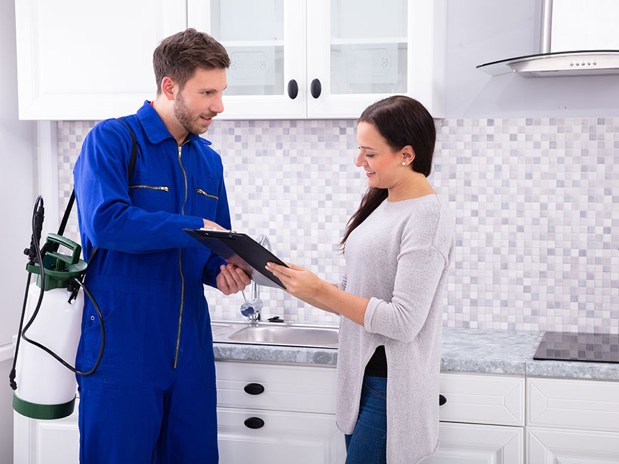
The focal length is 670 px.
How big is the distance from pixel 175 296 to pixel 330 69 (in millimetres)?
921

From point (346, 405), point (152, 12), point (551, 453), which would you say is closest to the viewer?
point (346, 405)

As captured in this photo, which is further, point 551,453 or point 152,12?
point 152,12

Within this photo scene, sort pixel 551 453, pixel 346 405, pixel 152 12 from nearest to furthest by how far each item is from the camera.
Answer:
pixel 346 405
pixel 551 453
pixel 152 12

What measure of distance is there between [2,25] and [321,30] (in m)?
1.18

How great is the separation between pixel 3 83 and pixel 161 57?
1.04m

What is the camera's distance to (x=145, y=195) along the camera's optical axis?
65.4 inches

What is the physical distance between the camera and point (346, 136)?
8.20ft

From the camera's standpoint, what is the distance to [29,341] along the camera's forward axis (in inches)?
62.3

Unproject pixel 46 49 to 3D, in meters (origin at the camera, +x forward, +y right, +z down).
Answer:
(2.30, -0.91, -0.63)

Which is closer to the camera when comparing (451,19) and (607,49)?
(607,49)

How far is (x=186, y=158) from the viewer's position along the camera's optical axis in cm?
177

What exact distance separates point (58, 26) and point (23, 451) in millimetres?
1447

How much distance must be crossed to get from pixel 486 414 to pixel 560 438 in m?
0.21

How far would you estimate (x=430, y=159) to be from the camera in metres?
1.54

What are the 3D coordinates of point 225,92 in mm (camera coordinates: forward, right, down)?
(2246, -283, -467)

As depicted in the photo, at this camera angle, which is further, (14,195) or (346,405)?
(14,195)

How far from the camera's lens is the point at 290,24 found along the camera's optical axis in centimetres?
217

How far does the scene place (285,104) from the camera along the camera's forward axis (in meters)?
2.19

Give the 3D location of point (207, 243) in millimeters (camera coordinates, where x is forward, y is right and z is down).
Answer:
(1522, -231, 27)

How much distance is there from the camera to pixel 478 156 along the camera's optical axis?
2401 mm

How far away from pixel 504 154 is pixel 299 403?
3.72 feet

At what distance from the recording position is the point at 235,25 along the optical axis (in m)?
2.24
